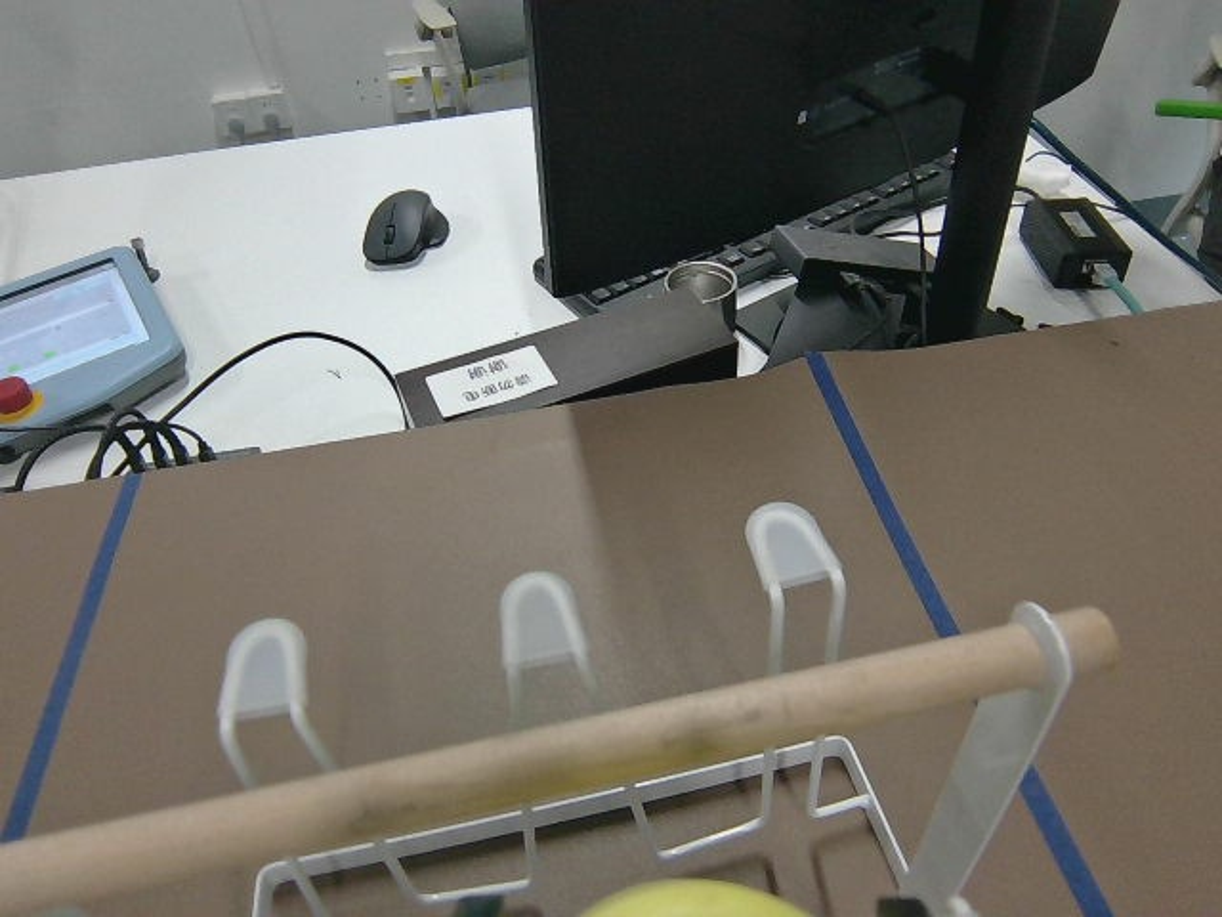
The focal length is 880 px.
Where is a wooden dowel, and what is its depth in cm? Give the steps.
Position in the image: (451, 784)
Edge pixels: (511, 735), (525, 800)
Apparent size = sqrt((525 - 511)^2 + (800 - 735)^2) = 66 px
True size ≈ 1.3 cm
Distance from the camera = focal length * true size / apparent size = 880 * 1.3 / 66 = 17.3 cm
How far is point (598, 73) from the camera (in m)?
0.45
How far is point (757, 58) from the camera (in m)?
0.49
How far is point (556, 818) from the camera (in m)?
0.34
